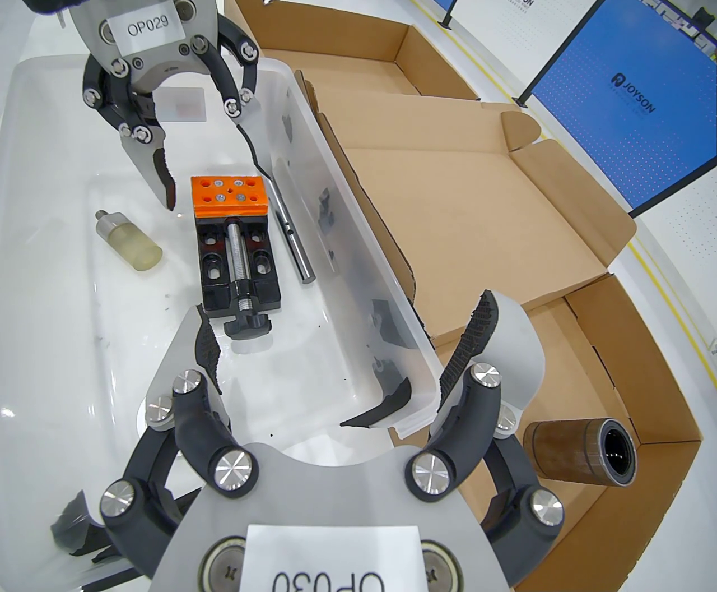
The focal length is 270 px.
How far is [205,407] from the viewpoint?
76mm

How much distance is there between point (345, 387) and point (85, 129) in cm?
30.6

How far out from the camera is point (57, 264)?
20.3cm

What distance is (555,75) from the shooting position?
2.025 metres

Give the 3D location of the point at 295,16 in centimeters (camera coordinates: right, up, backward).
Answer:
(-6.8, 41.2, -37.5)

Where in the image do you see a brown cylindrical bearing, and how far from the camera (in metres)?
(581,451), 0.201 metres

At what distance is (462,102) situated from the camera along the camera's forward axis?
34.9 centimetres

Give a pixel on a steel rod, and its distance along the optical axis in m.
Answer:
(292,235), 0.257 m

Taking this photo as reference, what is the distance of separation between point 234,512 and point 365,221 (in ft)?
0.504

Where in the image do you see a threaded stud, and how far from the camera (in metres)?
(132, 245), 0.204 metres

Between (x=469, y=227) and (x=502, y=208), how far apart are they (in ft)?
0.238

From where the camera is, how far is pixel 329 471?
60 mm

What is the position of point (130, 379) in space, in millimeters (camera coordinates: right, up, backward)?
(-146, -59, -188)

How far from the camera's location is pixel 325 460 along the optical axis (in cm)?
19.9

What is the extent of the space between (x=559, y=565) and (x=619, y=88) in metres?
2.920

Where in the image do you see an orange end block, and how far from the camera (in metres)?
[230, 197], 0.214 metres

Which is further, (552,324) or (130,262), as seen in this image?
(552,324)

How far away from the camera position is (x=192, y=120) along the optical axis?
0.786 ft

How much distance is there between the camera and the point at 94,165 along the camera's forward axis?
0.242m

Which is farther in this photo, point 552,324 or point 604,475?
point 552,324

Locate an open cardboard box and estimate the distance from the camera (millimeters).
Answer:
[476,225], 273 millimeters

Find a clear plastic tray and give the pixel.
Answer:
(358, 225)
